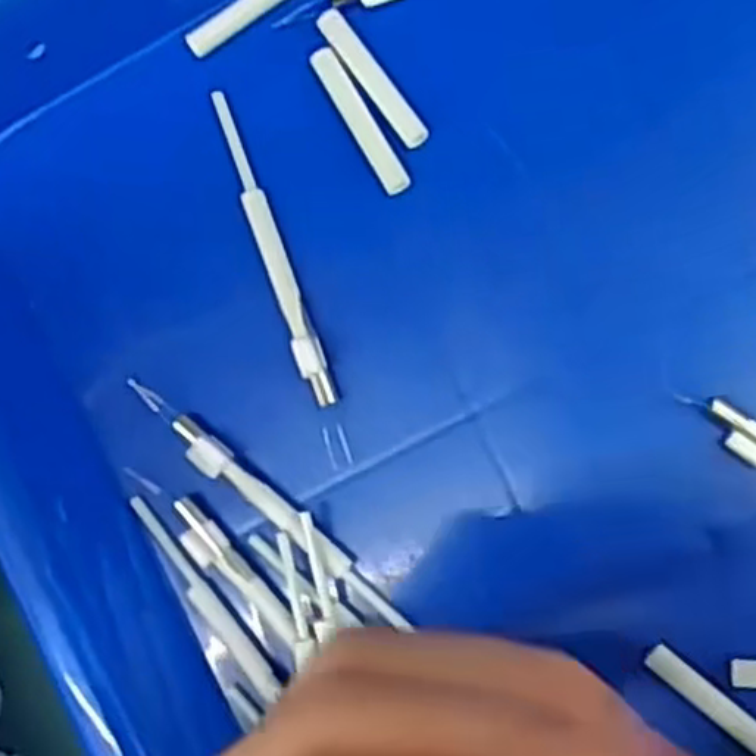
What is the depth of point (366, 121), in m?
0.218
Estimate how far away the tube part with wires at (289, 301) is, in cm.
22.1
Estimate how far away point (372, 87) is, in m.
0.217
